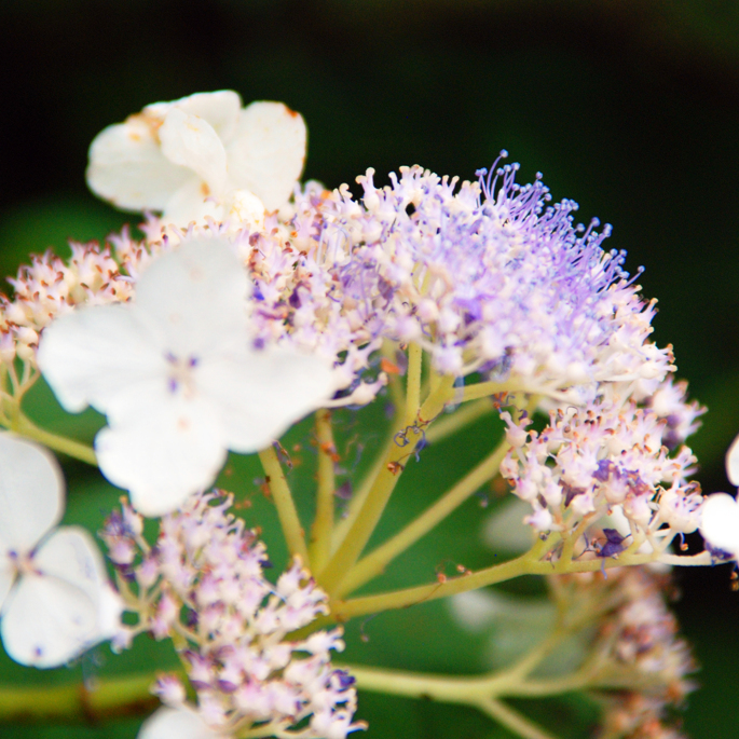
Question: Looking at the picture, what's the actual width of the four-petaled white flower seen at [179, 375]?
A. 3.0 centimeters
B. 4.9 centimeters
Answer: A

Question: Jaw opening for the yellow-green flower stem seen at [500, 575]?
Answer: 0.2 centimeters

Question: Which of the two, the cluster of tiny buds seen at [3, 342] or the four-petaled white flower seen at [179, 375], is further from the camera?
A. the four-petaled white flower
B. the cluster of tiny buds
Answer: B

